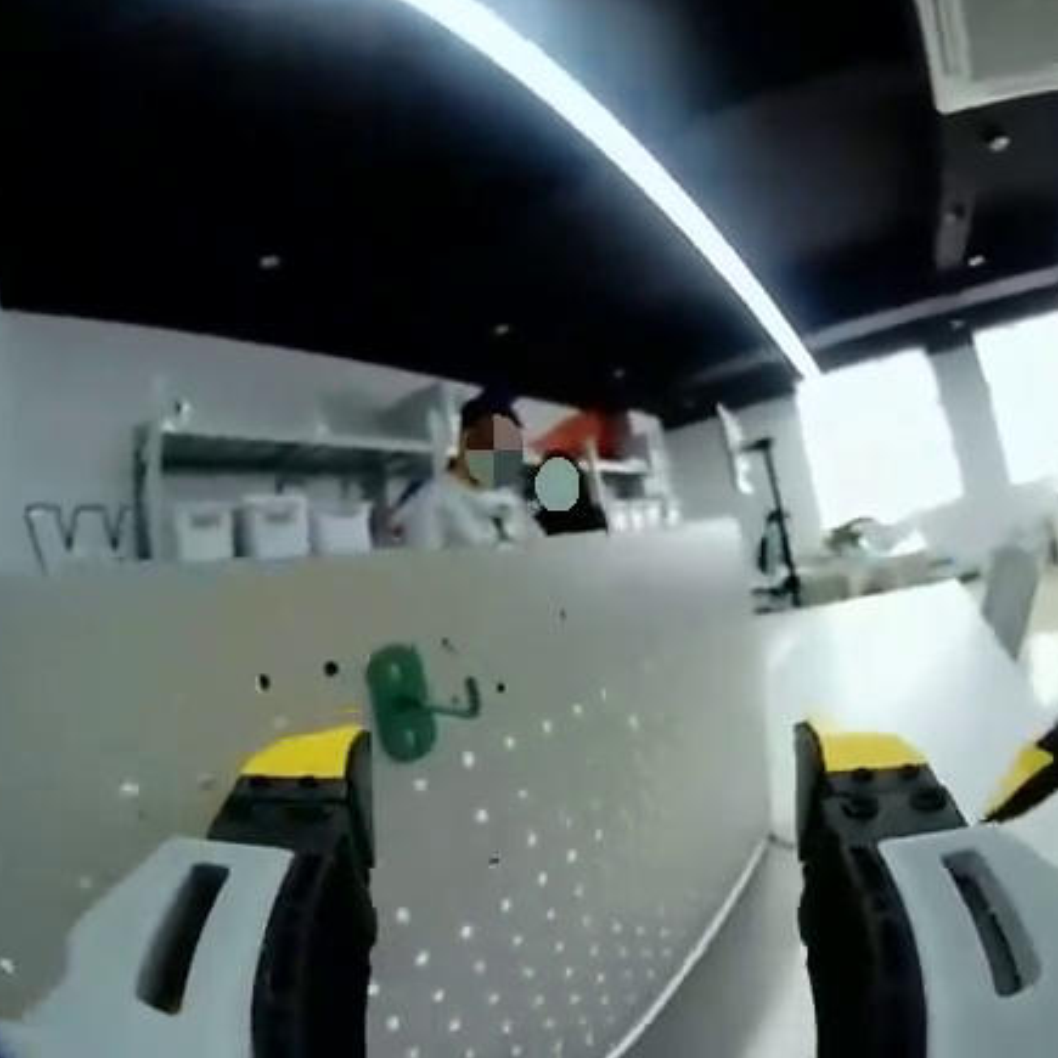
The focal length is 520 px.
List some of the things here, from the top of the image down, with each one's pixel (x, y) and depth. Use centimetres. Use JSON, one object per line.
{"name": "metal shelf rack", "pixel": [161, 448], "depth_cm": 159.9}
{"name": "white storage bin", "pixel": [271, 526], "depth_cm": 166.7}
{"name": "white storage bin", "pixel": [344, 529], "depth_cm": 198.4}
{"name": "white storage bin", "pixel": [203, 531], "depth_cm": 152.6}
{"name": "green plastic hook", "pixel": [404, 713], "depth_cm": 16.7}

